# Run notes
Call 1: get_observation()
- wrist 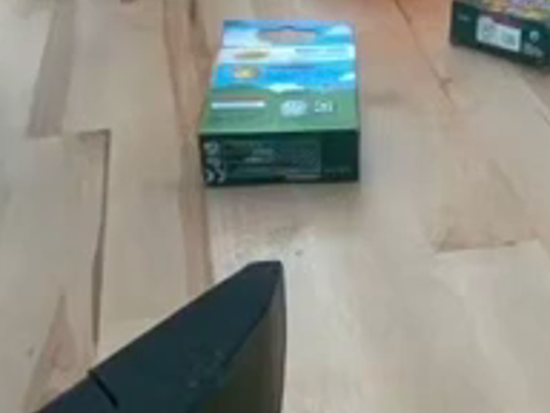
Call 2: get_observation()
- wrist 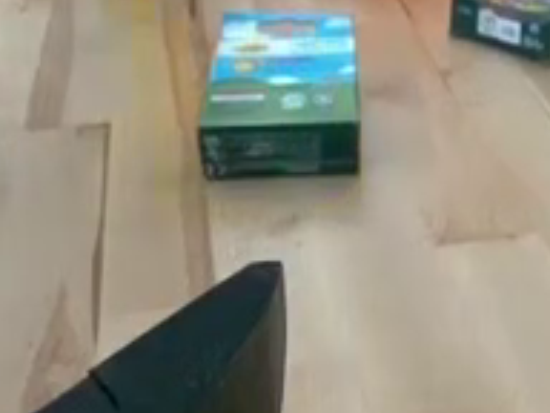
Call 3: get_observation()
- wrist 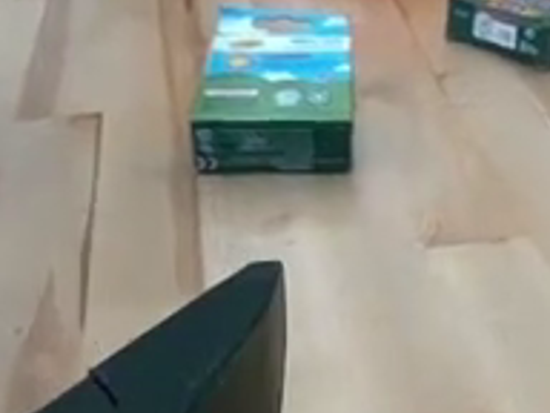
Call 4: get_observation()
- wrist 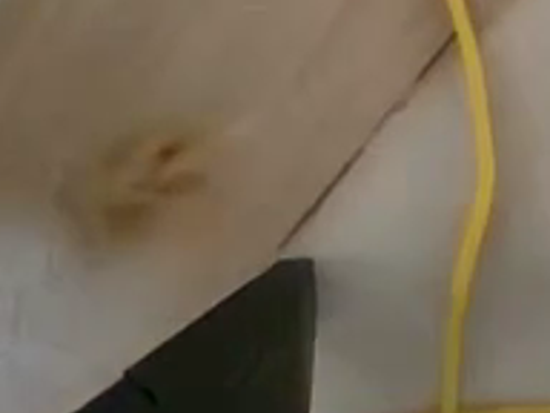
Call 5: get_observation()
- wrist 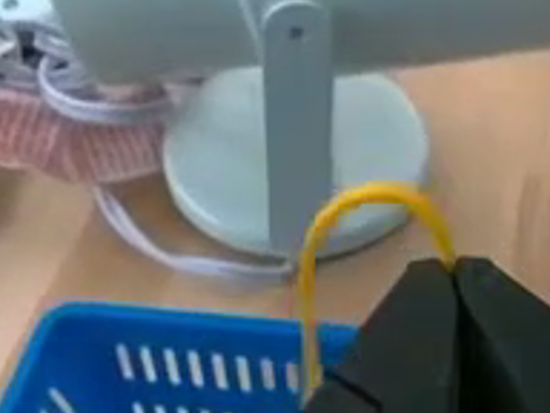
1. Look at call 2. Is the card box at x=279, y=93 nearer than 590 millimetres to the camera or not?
yes
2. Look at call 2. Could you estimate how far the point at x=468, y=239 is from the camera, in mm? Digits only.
373
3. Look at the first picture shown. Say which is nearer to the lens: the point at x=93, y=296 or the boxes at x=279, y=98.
point at x=93, y=296
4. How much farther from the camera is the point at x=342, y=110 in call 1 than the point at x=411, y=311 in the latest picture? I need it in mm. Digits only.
336
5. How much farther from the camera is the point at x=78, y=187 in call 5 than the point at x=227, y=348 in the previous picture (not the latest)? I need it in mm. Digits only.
301
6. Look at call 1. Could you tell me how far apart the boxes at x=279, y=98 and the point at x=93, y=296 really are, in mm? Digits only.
133
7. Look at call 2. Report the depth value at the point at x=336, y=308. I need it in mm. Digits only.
346
